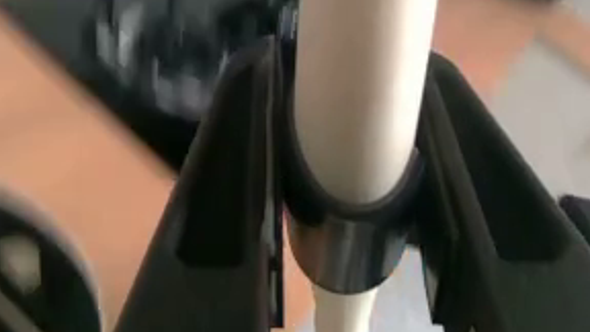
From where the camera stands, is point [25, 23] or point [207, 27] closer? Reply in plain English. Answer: It's point [25, 23].
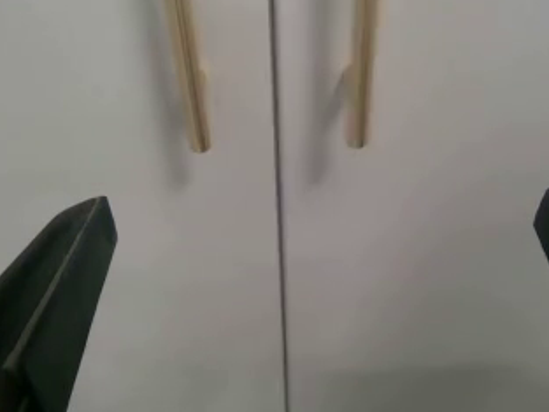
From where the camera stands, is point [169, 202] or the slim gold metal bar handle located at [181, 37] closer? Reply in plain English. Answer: It's the slim gold metal bar handle located at [181, 37].
